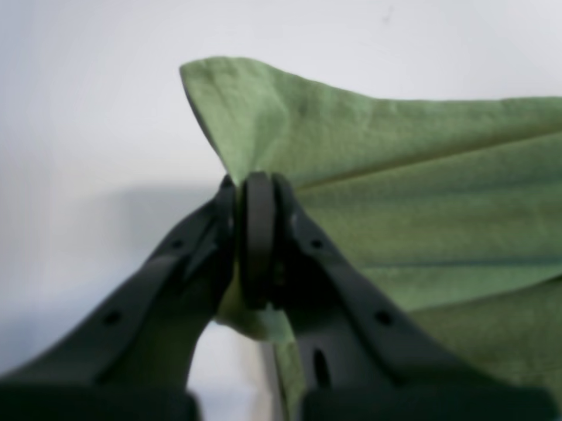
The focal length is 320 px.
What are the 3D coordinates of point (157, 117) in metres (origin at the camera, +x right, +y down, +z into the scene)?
(-0.103, -0.077, 0.255)

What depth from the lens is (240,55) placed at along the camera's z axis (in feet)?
0.804

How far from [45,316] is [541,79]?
0.398 m

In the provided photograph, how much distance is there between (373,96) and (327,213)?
92 millimetres

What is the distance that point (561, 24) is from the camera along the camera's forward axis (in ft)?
0.652

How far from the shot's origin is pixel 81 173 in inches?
10.51

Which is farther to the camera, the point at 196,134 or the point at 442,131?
the point at 196,134

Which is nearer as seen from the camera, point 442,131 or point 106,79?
point 442,131

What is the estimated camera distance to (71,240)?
0.855 ft

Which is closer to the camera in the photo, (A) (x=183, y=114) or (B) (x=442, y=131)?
(B) (x=442, y=131)

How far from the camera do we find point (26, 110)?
11.49 inches

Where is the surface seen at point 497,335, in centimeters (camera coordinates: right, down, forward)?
(11.1, 6.4, 17.3)

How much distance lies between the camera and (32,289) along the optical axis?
264 mm

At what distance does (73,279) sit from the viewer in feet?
0.837

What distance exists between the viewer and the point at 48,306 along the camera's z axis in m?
0.258

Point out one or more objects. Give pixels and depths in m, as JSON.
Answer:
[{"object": "T-shirt", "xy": [427, 192], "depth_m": 0.182}]

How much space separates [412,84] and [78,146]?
274 mm

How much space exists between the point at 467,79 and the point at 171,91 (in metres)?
0.210
